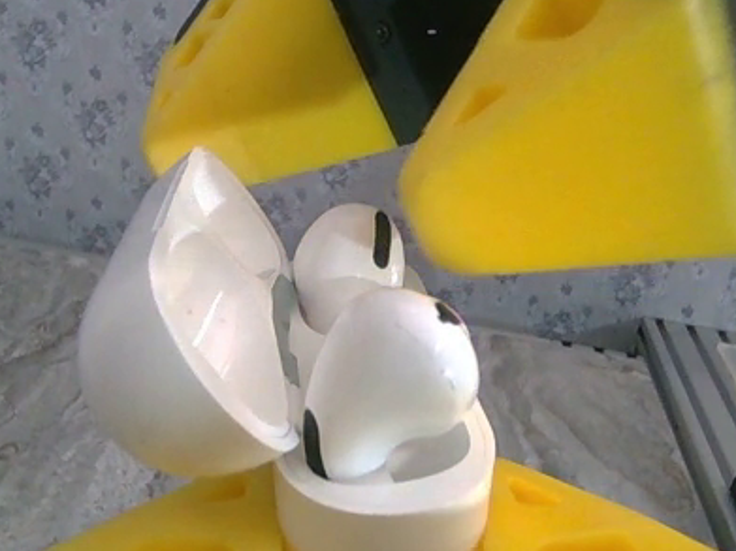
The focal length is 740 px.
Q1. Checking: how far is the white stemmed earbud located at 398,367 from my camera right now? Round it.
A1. 3 in

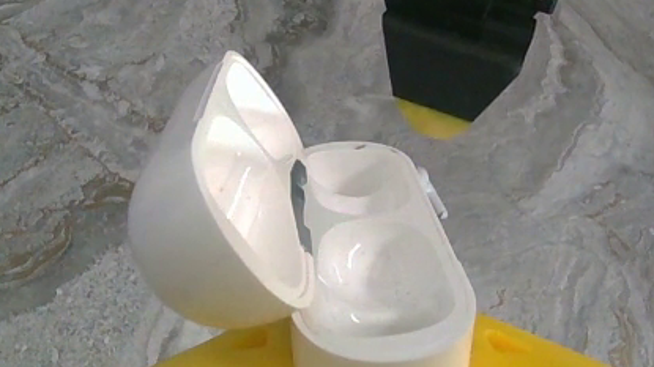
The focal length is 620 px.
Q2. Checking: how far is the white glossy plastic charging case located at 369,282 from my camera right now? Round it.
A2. 3 in

